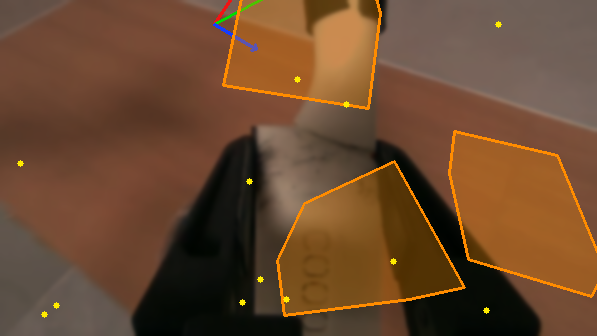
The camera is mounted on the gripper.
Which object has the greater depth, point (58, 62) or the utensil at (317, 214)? point (58, 62)
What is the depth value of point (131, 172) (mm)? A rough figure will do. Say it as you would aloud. five hundred eighty-eight millimetres
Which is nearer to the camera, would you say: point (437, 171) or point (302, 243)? point (302, 243)
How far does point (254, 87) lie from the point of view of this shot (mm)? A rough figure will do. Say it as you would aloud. seven hundred twenty-five millimetres
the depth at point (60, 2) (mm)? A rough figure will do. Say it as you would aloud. eight hundred eighty-two millimetres
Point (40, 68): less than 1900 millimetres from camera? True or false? true
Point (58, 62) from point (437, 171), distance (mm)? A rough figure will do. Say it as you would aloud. eight hundred ninety-two millimetres
